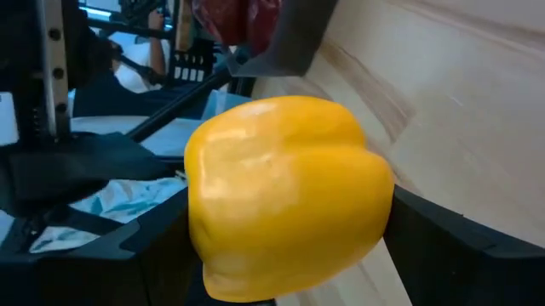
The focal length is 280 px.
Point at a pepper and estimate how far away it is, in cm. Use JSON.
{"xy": [284, 195], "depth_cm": 8.3}
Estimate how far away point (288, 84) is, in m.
0.390
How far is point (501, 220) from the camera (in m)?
0.152
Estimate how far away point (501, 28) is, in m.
0.155
